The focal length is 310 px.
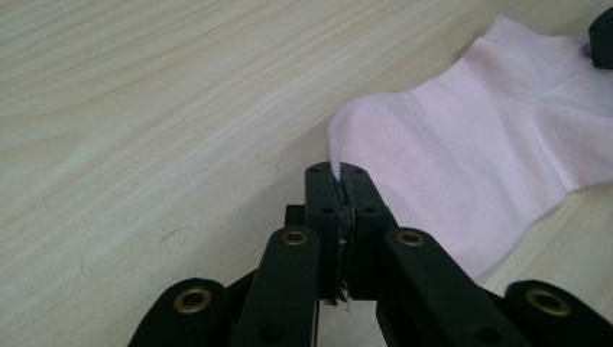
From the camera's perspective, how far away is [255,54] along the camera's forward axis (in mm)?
156

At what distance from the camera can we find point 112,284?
0.368 ft

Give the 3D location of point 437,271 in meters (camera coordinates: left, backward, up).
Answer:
(-0.026, -0.061, -0.019)

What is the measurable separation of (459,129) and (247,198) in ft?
0.32

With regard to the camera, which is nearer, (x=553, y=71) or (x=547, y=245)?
(x=547, y=245)

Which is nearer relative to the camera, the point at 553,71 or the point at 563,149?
the point at 563,149

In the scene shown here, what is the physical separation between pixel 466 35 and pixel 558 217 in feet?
0.35

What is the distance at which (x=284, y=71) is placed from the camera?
0.15 m

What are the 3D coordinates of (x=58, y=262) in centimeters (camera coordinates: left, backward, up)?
(9.0, -11.3, -3.2)

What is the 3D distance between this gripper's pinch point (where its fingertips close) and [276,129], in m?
0.05

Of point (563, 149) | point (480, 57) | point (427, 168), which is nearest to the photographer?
point (427, 168)

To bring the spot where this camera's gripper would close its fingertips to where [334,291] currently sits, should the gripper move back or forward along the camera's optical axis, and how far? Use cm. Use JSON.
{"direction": "back", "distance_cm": 3.3}

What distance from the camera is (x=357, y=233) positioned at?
0.254 feet

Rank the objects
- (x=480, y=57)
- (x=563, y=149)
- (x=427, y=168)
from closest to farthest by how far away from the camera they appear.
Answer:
(x=427, y=168)
(x=563, y=149)
(x=480, y=57)

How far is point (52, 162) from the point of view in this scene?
12.6cm

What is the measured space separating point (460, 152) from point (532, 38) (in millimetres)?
94

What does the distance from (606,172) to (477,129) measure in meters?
0.05

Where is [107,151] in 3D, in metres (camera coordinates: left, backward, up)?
(0.083, -0.130, 0.009)

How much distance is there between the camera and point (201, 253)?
4.69 inches

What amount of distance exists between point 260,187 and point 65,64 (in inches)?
4.28

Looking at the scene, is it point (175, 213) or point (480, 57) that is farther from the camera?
point (480, 57)

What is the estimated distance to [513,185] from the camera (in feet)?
0.42

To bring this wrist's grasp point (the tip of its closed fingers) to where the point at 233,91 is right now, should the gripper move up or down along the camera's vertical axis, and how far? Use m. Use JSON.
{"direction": "up", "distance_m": 0.046}

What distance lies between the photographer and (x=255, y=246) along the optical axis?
0.12m

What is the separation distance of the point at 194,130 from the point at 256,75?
0.133 feet

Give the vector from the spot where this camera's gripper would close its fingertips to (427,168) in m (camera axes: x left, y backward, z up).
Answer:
(-0.035, -0.003, 0.009)

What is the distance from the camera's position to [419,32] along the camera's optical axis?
6.81 inches
